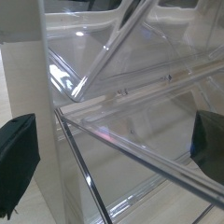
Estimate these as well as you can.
Of the point at (x=152, y=204) and the point at (x=58, y=205), which one is farther from the camera?
=> point at (x=152, y=204)
Please determine how far apart the point at (x=152, y=204) and the point at (x=176, y=117) are. (Unit: centimeters) Number only.
=> 15.1
how about the point at (x=93, y=205), is it farther than 10 centimeters from the camera
Return a boolean.
=> true
What distance is the point at (x=176, y=117) from the camera at in centimeters? Number only.
=> 31.7
Find the distance between the point at (x=121, y=186) and the camera. (Unit: centimeters) Number only.
=> 21.3
I'd like the distance from the camera to the point at (x=6, y=164). (Unit: centimeters) Number only.
=> 6.6
depth from camera for the point at (x=89, y=171)
(Unit: centimeters) Number only.
=> 21.6
